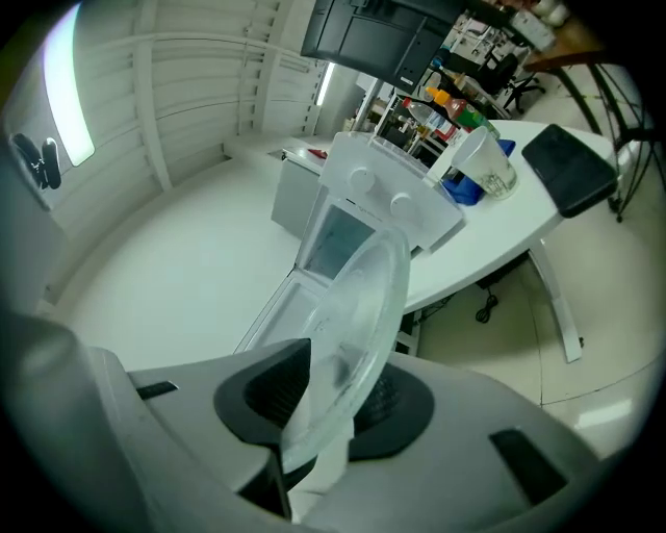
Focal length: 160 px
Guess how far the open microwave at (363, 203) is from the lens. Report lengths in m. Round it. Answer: Around 0.27 m.
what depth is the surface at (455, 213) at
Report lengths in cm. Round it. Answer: It's roughly 21 cm from the lens.
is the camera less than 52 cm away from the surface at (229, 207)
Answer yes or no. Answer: no
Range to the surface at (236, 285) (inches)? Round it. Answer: Maybe 37 in.
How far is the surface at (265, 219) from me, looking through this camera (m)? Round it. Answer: The depth is 1.30 m.
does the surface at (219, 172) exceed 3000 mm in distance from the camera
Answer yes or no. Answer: no
